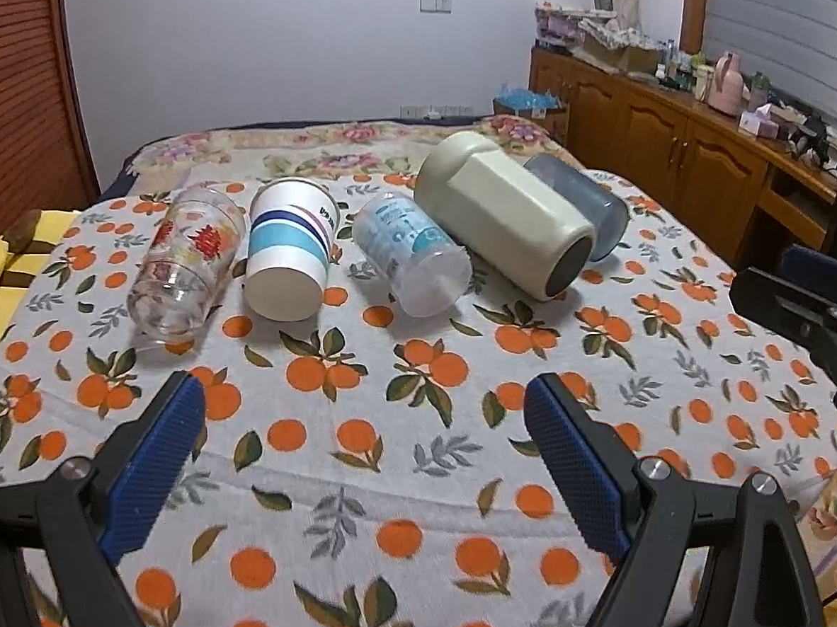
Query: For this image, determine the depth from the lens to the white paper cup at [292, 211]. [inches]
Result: 11.5
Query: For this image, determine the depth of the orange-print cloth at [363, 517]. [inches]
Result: 7.0
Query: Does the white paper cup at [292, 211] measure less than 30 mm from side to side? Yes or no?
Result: no
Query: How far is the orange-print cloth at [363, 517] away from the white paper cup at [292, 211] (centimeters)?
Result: 19.7
